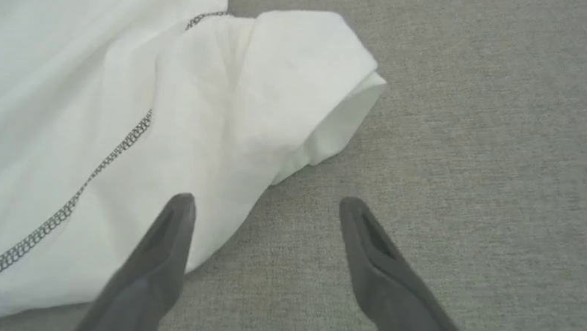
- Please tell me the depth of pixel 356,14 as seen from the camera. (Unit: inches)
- 9.5 in
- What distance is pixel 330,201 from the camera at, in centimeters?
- 16.0 cm
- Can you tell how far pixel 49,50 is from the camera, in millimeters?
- 209 mm
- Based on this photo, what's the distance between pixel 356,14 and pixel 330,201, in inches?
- 5.5 in
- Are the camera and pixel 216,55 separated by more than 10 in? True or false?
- False
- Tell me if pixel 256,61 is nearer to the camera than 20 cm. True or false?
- True
